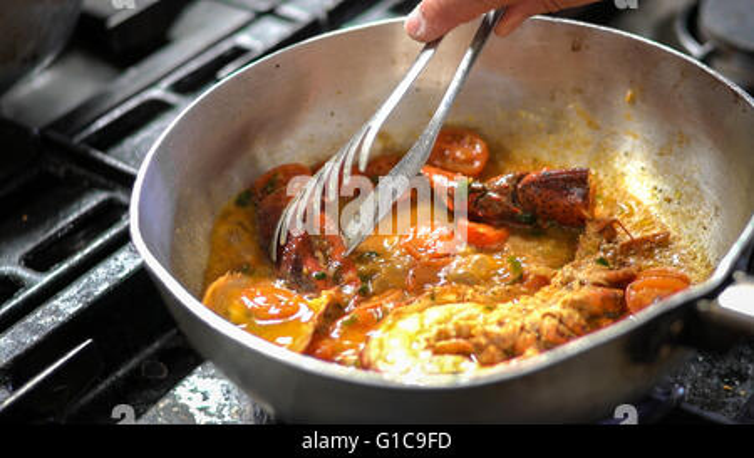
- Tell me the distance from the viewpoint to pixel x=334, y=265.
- about 0.560 m
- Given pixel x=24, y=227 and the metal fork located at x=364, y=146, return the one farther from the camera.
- pixel x=24, y=227
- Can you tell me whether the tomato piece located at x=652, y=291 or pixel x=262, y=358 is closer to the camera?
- pixel x=262, y=358
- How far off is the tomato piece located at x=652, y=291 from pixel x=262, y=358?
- about 0.188 m
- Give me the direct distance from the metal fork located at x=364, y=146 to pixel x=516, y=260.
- about 0.101 m
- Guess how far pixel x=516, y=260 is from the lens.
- about 0.560 m
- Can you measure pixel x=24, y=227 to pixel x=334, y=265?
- about 0.172 m
